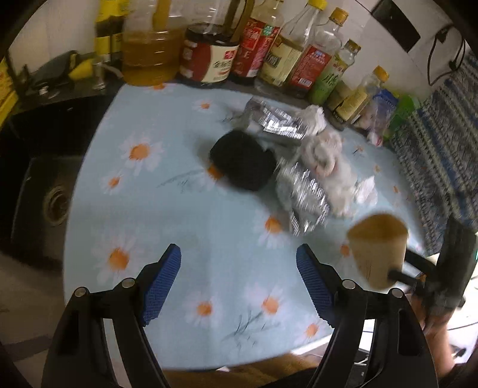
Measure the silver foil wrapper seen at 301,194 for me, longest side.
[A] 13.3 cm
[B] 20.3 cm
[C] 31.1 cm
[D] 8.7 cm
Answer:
[D]
